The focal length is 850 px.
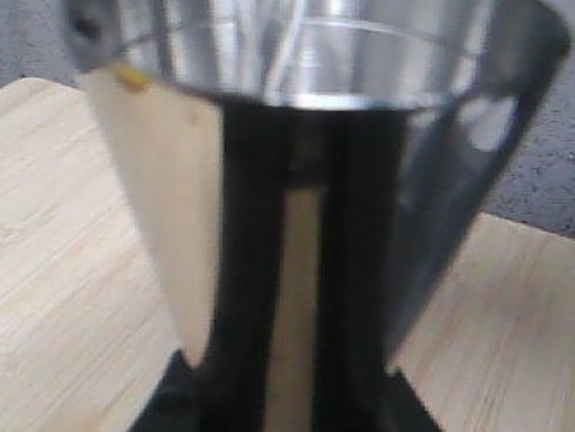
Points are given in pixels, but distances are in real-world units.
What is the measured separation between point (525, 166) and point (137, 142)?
342mm

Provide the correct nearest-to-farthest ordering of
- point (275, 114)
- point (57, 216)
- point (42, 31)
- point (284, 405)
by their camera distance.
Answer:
1. point (275, 114)
2. point (284, 405)
3. point (57, 216)
4. point (42, 31)

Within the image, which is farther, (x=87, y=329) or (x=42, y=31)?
(x=42, y=31)

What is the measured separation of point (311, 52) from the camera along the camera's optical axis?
103 millimetres

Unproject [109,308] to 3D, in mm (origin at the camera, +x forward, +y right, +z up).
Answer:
(262, -54, -28)

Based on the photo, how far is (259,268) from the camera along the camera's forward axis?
74mm

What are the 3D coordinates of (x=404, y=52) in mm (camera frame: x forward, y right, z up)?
(99, 14, 19)

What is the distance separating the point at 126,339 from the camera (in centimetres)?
25.1

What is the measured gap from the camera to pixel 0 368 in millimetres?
238

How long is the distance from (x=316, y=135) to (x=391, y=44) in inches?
1.55

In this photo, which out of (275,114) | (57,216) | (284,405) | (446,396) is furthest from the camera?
(57,216)

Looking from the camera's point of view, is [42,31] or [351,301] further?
[42,31]

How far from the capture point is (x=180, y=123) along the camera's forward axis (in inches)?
2.58

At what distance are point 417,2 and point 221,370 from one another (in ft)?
0.152

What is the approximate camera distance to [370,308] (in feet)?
0.260

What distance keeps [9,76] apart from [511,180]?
0.818ft

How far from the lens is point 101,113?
0.075m

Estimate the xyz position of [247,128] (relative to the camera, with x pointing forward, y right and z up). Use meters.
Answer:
(0.063, -0.003, 0.007)

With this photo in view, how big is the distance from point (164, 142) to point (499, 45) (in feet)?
0.138

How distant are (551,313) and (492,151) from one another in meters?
0.216

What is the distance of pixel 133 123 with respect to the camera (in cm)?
7.0

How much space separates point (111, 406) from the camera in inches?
9.06

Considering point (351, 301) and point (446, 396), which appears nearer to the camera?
point (351, 301)
